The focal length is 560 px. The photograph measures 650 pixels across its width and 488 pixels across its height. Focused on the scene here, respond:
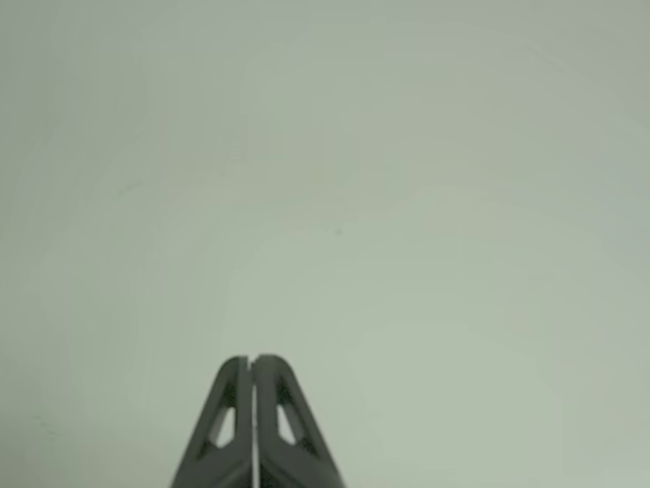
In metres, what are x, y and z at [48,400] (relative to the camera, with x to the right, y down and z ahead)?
(-0.386, 0.215, 0.708)

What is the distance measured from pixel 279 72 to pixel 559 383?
0.544 m

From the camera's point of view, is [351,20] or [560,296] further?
[560,296]

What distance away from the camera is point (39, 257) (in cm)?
63.3

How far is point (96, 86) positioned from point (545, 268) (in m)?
0.551

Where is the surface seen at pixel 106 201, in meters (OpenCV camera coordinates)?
(-0.249, -0.050, 0.618)

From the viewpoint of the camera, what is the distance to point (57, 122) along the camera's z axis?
58.1cm

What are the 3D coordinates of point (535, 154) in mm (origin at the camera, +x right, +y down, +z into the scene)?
(225, -93, 655)

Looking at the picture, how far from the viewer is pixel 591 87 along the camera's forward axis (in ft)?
2.080

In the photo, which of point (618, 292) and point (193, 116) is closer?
point (193, 116)

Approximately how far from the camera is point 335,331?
713 mm

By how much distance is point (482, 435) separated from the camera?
798 mm

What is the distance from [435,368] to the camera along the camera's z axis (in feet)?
2.454

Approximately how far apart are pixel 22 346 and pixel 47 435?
0.507 feet

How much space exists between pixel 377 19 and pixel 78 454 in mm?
687

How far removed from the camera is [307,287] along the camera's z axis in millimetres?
686

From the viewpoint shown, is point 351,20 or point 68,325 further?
point 68,325

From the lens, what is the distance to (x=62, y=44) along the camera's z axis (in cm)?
55.6

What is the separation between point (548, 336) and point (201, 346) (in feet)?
1.467

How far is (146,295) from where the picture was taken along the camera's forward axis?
666 mm

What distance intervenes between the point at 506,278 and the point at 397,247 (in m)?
0.142
